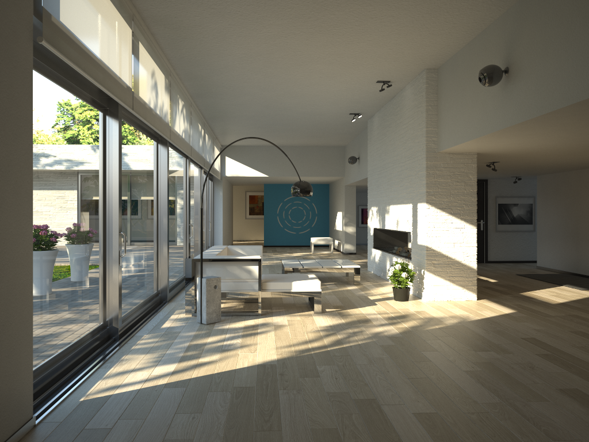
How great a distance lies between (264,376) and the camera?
3.59m

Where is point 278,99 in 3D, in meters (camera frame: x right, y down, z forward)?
(-0.26, -1.91, 8.48)

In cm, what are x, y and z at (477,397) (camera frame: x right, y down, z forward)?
(114, 114, 317)

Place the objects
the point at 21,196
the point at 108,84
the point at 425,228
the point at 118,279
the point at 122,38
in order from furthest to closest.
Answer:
the point at 425,228
the point at 118,279
the point at 122,38
the point at 108,84
the point at 21,196

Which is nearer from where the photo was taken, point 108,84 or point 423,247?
point 108,84

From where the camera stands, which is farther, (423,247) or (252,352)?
(423,247)

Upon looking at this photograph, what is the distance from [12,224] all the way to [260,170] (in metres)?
11.8

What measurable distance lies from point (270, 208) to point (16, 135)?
49.8 ft

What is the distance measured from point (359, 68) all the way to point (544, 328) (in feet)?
12.5

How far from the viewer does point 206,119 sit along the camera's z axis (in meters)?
10.3

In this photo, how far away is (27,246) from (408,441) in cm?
220

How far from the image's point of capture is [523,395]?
10.5 ft

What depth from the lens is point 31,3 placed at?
2714 mm

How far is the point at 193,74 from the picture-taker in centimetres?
698

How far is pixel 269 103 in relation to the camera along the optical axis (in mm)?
8784

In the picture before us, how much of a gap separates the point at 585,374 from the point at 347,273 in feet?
19.1

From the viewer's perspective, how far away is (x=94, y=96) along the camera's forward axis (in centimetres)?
426

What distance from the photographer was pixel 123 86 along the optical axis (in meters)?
4.42

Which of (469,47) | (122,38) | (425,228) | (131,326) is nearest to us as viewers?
(122,38)

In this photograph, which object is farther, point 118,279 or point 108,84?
point 118,279

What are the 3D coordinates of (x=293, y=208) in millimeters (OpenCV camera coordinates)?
(-50, -202, 17765)

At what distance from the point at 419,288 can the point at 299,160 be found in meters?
7.96

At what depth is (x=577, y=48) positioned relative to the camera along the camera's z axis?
371 centimetres
